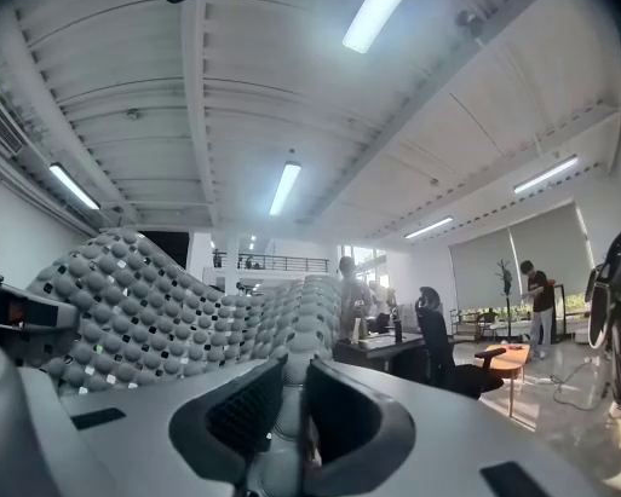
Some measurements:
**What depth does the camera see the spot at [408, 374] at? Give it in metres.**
~1.413 m

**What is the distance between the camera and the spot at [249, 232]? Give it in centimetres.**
~370.7 cm

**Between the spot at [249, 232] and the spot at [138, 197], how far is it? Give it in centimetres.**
~219.9 cm

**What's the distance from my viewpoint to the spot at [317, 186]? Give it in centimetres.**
~282.9 cm

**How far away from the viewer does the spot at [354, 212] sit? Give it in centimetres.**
~364.3 cm

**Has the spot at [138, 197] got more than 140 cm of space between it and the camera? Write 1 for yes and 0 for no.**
1

